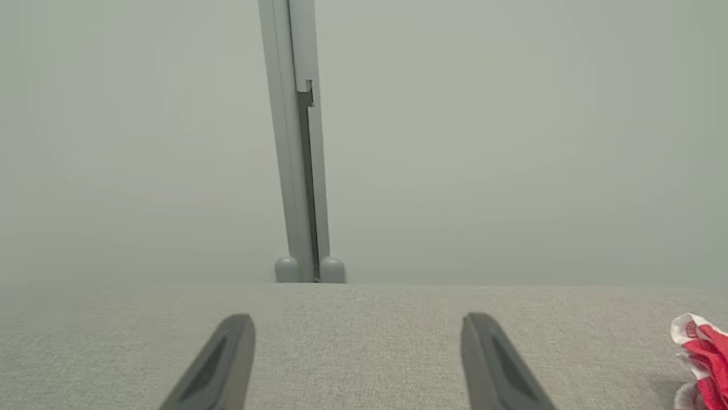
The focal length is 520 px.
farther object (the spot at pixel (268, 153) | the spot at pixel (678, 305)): spot at pixel (268, 153)
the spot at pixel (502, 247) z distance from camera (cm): 78.4
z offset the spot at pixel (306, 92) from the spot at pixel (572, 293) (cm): 27.4
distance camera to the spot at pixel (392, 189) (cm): 76.5
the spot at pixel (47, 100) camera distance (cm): 75.2
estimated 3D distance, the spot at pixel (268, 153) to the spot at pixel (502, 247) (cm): 37.5
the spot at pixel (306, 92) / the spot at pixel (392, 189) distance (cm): 18.1
